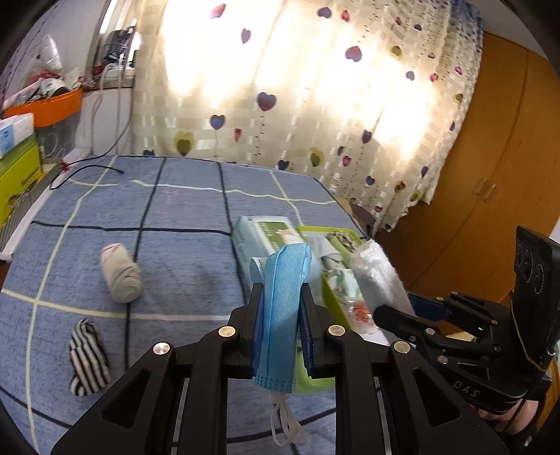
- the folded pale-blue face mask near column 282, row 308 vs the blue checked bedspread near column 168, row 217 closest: folded pale-blue face mask
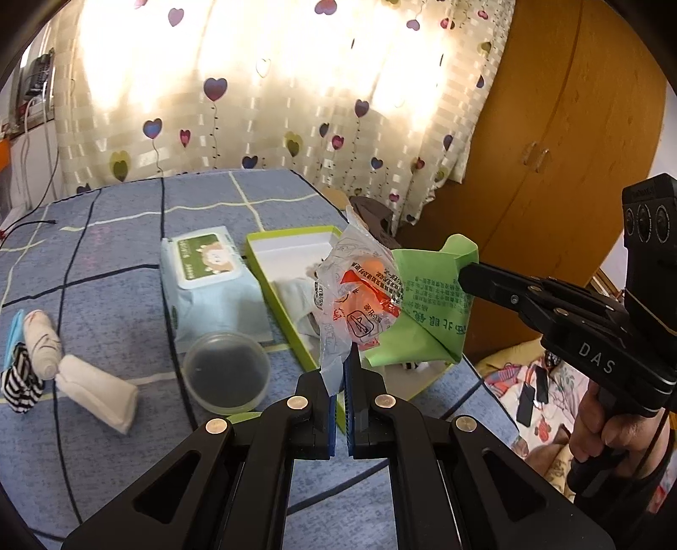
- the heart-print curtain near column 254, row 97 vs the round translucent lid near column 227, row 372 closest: round translucent lid
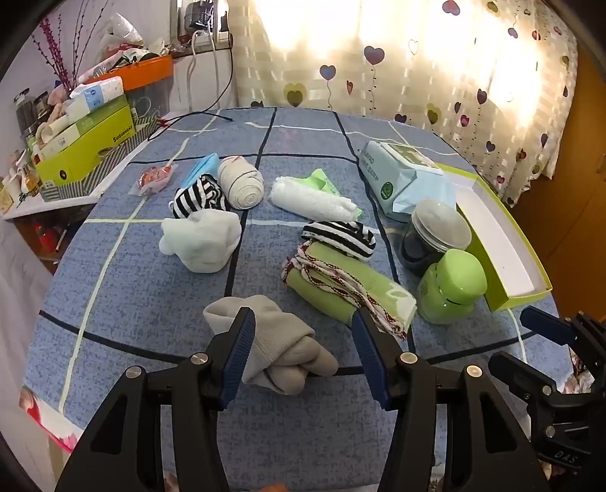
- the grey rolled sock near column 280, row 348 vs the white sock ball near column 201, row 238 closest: grey rolled sock
